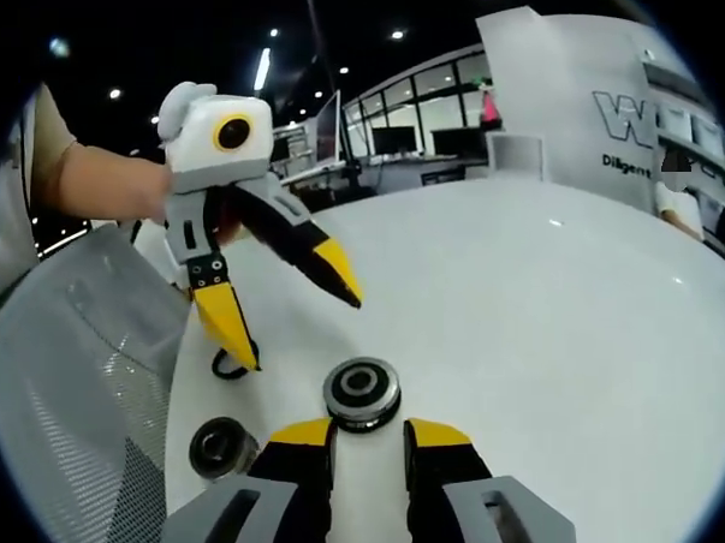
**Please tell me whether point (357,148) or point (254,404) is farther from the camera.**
point (357,148)

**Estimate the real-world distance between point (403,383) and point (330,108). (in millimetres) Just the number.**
868

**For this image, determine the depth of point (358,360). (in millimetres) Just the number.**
141

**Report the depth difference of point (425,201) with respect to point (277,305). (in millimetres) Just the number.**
327

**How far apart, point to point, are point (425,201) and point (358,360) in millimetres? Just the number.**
515

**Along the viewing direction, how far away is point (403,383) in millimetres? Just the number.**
142

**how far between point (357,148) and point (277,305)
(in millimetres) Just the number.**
4977

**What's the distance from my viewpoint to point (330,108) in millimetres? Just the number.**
731

